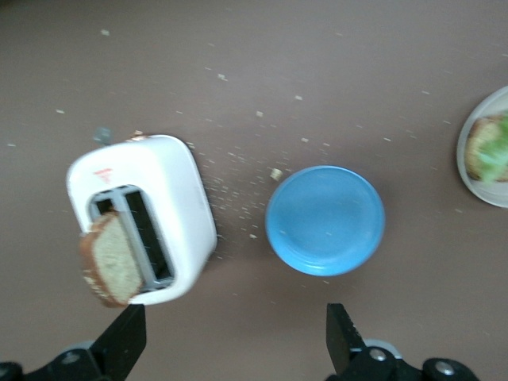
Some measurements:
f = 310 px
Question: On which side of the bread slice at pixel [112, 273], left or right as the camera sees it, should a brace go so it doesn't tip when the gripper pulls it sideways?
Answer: right

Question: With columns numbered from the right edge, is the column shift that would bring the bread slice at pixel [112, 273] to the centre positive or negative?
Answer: negative

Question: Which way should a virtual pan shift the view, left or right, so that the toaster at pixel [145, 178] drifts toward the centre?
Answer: left

